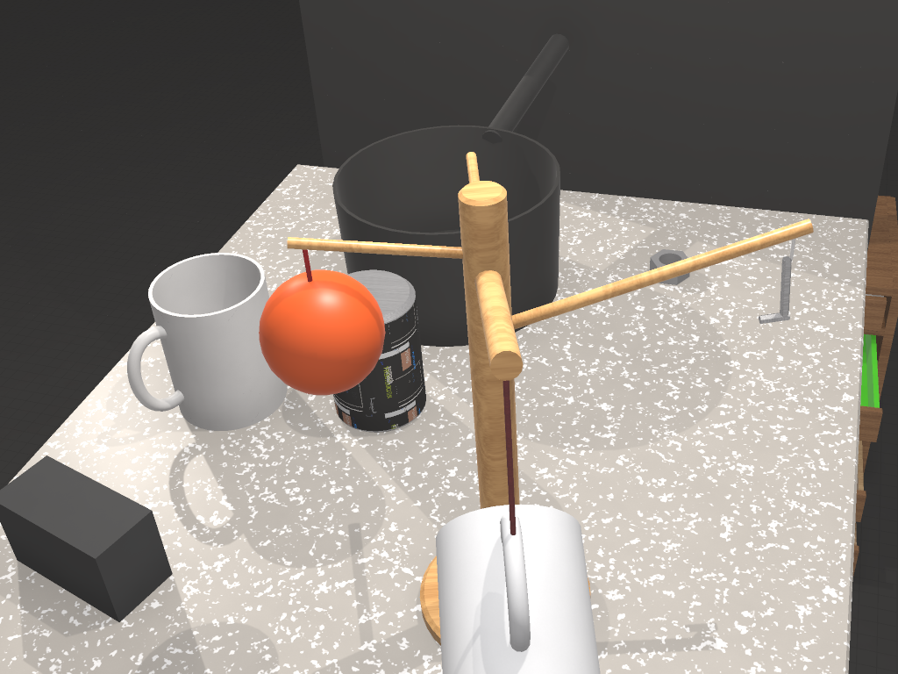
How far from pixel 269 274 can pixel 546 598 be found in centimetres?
59.1

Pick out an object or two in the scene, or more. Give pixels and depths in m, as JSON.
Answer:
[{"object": "ball", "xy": [322, 333], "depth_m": 0.546}, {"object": "mug", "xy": [210, 344], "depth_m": 0.822}]

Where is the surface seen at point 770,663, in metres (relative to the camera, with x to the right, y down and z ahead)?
(0.196, 0.199, 0.661)

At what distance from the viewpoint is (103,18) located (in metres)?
4.394

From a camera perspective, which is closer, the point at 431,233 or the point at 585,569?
the point at 585,569

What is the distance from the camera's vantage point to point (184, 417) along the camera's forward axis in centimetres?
88.7

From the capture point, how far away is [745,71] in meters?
1.104

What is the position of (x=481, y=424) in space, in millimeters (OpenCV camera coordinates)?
(19, 49, 611)

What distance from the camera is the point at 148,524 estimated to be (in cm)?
71.8

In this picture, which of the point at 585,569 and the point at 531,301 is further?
the point at 531,301

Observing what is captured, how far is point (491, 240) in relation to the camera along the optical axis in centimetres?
53.7

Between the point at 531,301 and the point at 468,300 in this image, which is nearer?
the point at 468,300

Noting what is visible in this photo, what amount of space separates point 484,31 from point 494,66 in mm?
40

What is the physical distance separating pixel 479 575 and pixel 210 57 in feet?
12.180

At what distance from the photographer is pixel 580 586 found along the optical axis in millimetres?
564

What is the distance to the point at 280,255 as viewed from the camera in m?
1.084

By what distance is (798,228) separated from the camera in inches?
21.81

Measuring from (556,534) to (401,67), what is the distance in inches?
30.70
